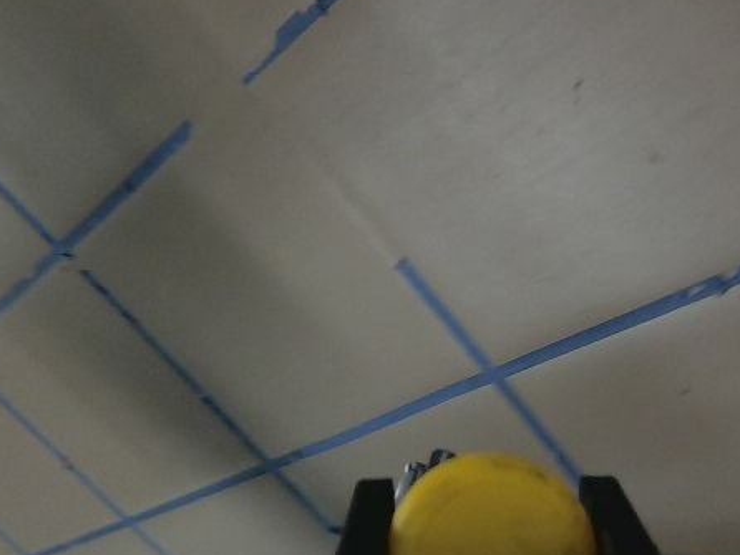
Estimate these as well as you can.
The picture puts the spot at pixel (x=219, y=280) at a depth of 55 centimeters.
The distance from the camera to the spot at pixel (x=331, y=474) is 63 centimeters.
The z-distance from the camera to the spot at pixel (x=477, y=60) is 37 centimeters.
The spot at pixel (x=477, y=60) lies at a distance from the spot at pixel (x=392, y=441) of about 30 centimeters.
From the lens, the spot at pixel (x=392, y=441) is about 57 centimeters away.
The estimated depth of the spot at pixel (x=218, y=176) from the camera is 49 centimeters.
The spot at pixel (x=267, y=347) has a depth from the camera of 57 centimeters.
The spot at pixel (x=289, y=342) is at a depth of 55 centimeters.
